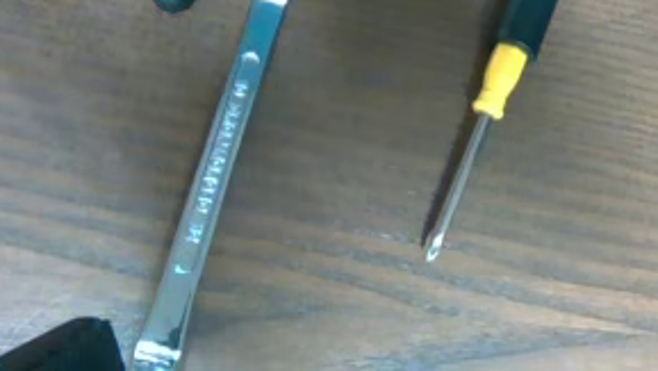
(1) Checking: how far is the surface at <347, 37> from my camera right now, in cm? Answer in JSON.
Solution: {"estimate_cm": 24.4}
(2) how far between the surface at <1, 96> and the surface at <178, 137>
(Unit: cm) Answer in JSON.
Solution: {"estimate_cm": 5.0}
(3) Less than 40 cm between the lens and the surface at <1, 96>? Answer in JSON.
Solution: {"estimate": true}
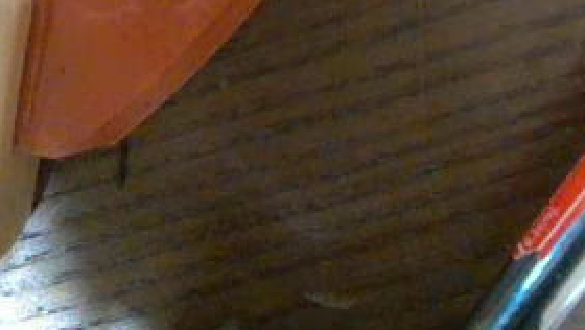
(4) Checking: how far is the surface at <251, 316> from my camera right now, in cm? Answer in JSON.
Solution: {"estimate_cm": 9.4}
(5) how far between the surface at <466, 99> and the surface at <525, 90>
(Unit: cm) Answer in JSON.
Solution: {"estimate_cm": 0.7}
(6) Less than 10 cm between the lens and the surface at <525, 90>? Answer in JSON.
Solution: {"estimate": true}
